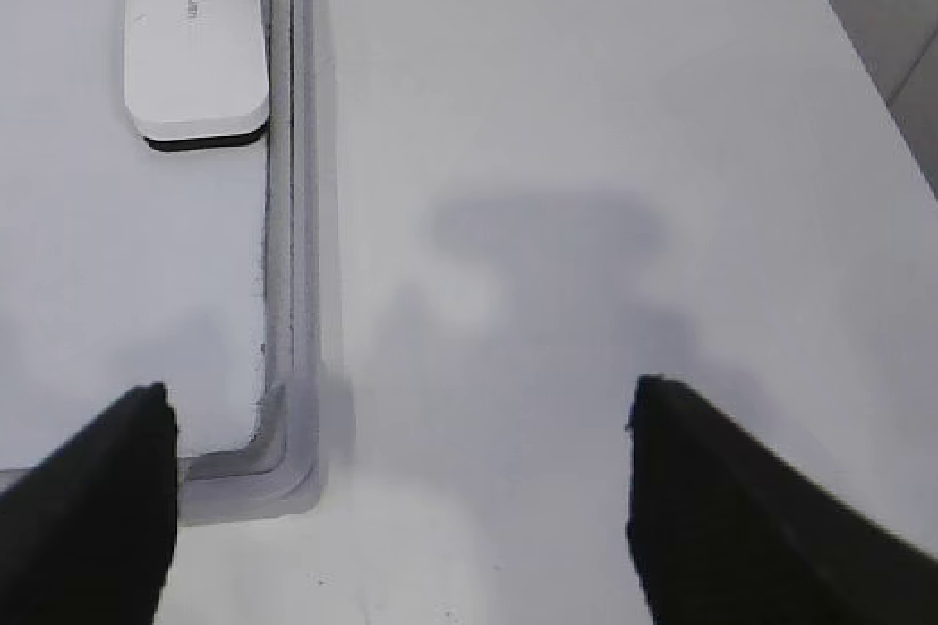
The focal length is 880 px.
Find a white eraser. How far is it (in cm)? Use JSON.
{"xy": [194, 15], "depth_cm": 42.0}
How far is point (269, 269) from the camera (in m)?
0.363
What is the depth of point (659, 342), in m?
0.358
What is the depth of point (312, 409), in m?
0.324
